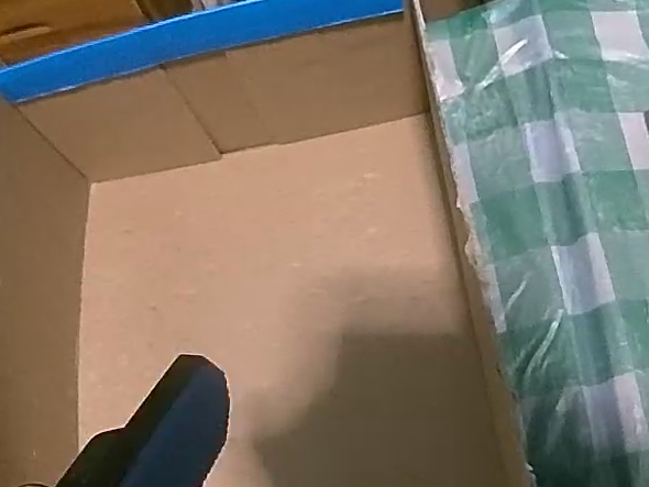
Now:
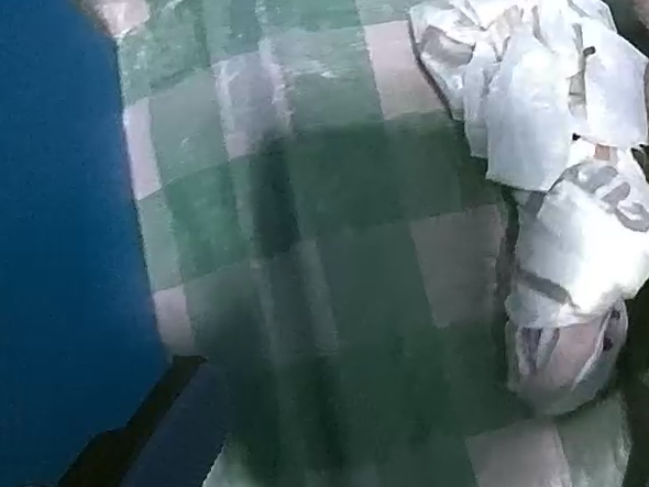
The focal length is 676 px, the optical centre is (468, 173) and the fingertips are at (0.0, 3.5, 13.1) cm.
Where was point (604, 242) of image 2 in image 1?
out of view
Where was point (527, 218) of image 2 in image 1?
out of view
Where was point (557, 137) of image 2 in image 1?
out of view
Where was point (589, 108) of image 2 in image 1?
out of view
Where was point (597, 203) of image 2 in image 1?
out of view
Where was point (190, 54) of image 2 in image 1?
[500, 117]
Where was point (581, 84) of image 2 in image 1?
out of view
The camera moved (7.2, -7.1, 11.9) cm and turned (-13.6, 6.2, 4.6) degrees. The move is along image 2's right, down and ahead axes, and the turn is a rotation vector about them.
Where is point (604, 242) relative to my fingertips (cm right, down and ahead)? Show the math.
In image 1: out of view, so can't triangulate
Depth ~ 17.5 cm
Right of the camera = (x - centre x) * depth / focal length = (604 - 468) * 17.5 / 676 = 3.5 cm
Down from the camera = (y - centre y) * depth / focal length = (242 - 173) * 17.5 / 676 = 1.8 cm
Offset = (right, down, depth) - fingertips = (3.5, 1.8, 17.5) - (0.0, 3.5, 13.1) = (3.5, -1.7, 4.4) cm
Between the fingers? no
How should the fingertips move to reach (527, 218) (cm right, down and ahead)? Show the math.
In image 1: out of view, so can't triangulate
Depth ~ 19.3 cm
Right of the camera = (x - centre x) * depth / focal length = (527 - 468) * 19.3 / 676 = 1.7 cm
Down from the camera = (y - centre y) * depth / focal length = (218 - 173) * 19.3 / 676 = 1.3 cm
Offset = (right, down, depth) - fingertips = (1.7, 1.3, 19.3) - (0.0, 3.5, 13.1) = (1.7, -2.2, 6.2) cm
Between the fingers? no
